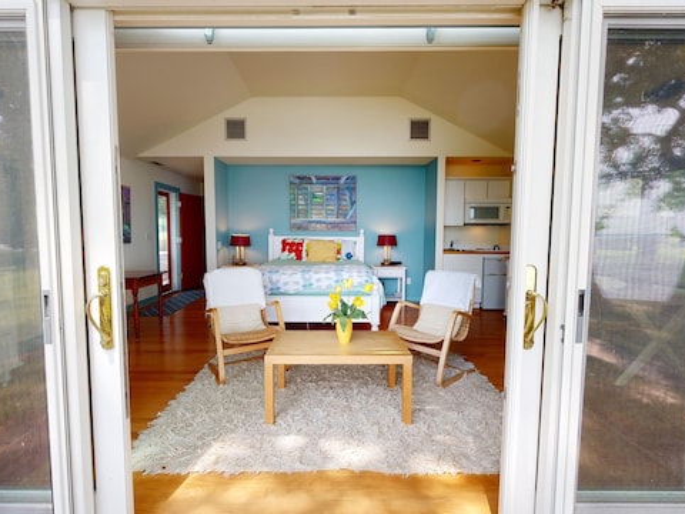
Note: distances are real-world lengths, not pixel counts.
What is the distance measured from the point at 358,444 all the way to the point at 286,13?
2.20 metres

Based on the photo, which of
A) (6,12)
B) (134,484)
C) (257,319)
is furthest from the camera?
(257,319)

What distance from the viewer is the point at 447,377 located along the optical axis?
3.06 meters

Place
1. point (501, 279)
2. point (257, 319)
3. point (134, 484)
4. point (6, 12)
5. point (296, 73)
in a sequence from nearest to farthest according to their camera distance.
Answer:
point (6, 12), point (134, 484), point (257, 319), point (296, 73), point (501, 279)

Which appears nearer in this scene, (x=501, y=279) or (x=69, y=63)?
(x=69, y=63)

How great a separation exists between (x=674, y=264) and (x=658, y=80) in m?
0.67

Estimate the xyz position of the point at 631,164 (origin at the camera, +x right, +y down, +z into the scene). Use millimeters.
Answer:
(1038, -332, 1306)

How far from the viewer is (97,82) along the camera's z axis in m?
1.28

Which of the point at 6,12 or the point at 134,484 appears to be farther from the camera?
the point at 134,484

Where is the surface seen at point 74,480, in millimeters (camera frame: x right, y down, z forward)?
(-1042, 867, 1322)

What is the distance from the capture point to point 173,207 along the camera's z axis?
673 cm

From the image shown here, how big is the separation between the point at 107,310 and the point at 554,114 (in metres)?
1.84

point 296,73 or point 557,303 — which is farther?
point 296,73

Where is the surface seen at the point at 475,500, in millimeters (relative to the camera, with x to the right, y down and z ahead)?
(637, 1169, 1712)

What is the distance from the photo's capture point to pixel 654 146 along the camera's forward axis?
1.31m

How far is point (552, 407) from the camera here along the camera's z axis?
1355mm

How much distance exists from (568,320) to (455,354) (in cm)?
251

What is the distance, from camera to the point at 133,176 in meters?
5.29

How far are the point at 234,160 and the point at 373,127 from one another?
7.55 ft

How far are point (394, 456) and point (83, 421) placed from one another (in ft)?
5.05

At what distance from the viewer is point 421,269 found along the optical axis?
6.32 meters

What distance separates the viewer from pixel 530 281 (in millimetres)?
1366

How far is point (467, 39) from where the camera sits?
81.2 inches
